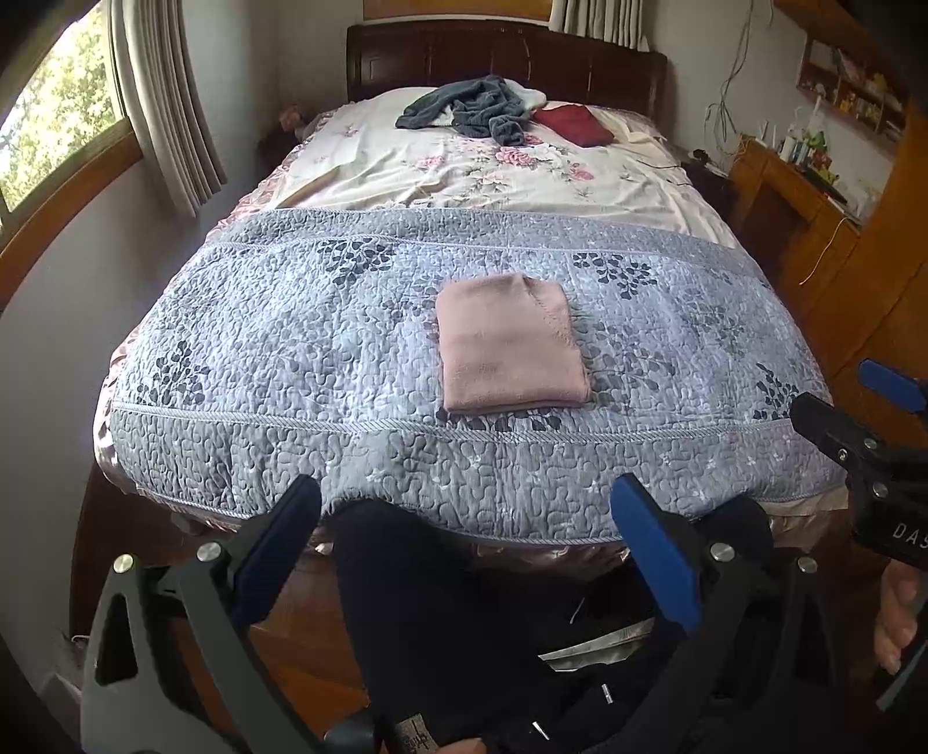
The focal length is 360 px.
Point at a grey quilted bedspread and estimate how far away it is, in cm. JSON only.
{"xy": [290, 360], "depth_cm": 54.0}
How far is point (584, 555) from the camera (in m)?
0.48
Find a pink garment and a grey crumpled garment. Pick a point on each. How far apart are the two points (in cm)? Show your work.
Pink garment: at (511, 345), depth ~ 53.6 cm
Grey crumpled garment: at (470, 111), depth ~ 117.3 cm
Offset across the image ~ 107.4 cm
Depth offset = 117.3 - 53.6 = 63.7 cm
Total distance = sqrt(offset across the image**2 + depth offset**2) = sqrt(107.4**2 + 63.7**2) = 124.9 cm
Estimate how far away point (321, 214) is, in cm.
82.9
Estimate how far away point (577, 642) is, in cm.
36.5
